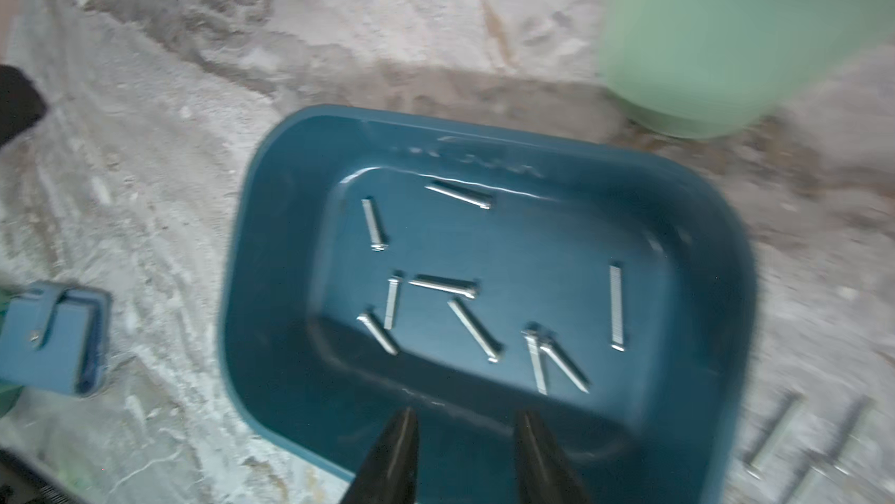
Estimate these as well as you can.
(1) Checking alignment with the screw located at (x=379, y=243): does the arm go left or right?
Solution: left
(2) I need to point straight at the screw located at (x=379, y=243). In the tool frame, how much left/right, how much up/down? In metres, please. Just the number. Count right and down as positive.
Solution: [-0.063, 0.028]
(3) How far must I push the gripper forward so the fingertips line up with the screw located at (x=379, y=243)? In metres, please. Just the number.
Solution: 0.144
